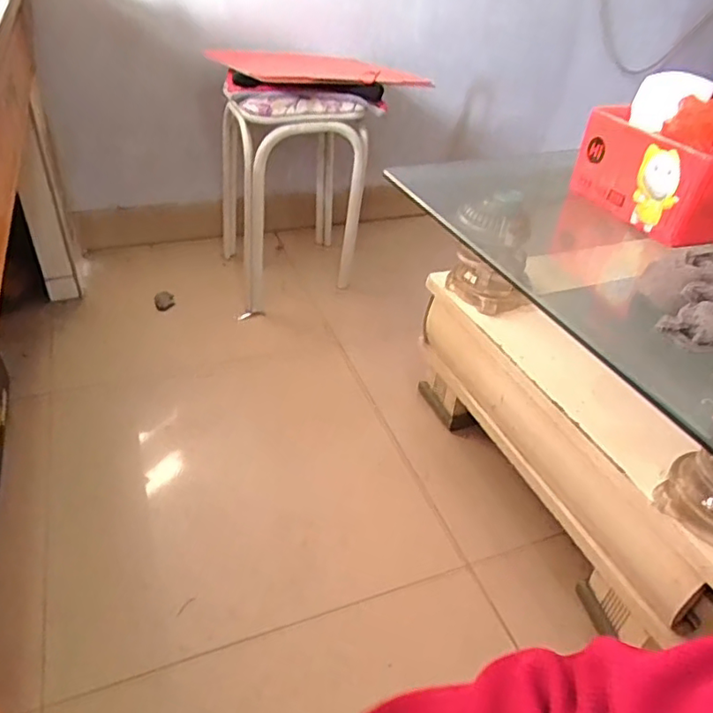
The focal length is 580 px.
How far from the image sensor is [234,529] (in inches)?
34.54

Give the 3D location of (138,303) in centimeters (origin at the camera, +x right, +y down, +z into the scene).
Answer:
(-49.5, -11.9, 132.3)

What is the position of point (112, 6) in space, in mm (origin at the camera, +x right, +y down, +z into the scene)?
(-486, -697, 1162)

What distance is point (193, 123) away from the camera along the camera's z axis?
54.11 inches

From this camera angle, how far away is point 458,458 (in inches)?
42.41

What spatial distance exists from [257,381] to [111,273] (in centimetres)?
50.7

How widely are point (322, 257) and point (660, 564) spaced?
1.154 m

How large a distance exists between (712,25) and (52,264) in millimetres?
2166

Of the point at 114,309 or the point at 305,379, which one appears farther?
the point at 114,309

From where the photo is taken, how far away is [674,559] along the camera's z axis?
65.3 centimetres

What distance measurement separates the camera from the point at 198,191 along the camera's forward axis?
1.538m

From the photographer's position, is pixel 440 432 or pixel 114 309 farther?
pixel 114 309

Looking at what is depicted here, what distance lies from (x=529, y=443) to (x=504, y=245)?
0.310m

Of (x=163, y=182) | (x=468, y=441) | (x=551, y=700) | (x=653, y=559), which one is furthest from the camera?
(x=163, y=182)

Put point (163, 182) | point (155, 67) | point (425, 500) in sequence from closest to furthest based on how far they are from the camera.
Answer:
point (425, 500), point (155, 67), point (163, 182)

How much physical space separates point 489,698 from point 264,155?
1063mm

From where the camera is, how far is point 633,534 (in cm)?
70.5

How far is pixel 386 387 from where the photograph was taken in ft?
3.896

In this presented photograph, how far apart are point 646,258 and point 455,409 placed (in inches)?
16.10

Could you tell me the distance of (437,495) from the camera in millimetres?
1018

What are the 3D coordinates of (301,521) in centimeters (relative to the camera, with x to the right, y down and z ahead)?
(-8.5, 25.4, 90.1)

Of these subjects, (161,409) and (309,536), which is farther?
(161,409)

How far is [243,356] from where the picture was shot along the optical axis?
126.4cm
